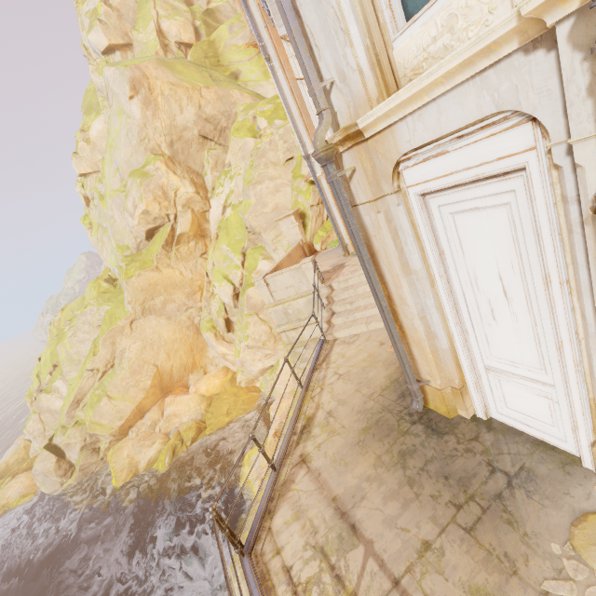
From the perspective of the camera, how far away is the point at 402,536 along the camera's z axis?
3.78m

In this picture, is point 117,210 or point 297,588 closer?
point 297,588

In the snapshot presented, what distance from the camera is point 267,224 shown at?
17938 mm

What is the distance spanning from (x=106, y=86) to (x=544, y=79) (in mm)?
26582

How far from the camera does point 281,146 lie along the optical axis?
17172mm

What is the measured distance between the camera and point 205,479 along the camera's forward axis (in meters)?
19.1

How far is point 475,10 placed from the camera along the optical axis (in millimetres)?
2527

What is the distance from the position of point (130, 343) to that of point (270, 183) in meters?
16.2

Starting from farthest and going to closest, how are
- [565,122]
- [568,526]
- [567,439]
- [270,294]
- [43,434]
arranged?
[43,434] → [270,294] → [567,439] → [568,526] → [565,122]

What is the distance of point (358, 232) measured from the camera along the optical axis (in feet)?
13.7

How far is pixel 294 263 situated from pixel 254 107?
1253 cm

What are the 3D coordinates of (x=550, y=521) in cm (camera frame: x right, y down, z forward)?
(281, 248, 331)

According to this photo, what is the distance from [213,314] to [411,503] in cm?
2019

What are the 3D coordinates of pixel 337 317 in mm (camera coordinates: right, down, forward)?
(1264, 610, 9516)

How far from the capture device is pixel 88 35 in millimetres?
25953

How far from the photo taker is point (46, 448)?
22.8 meters

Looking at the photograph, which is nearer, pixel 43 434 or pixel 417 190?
pixel 417 190

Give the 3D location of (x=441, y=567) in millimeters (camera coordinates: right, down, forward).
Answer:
(1618, 3032, 3352)

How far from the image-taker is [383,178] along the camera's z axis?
381cm

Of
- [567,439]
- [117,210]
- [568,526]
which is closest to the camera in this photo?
[568,526]

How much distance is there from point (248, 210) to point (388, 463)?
1599 centimetres

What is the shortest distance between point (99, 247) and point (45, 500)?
2168cm

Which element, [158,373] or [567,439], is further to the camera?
[158,373]
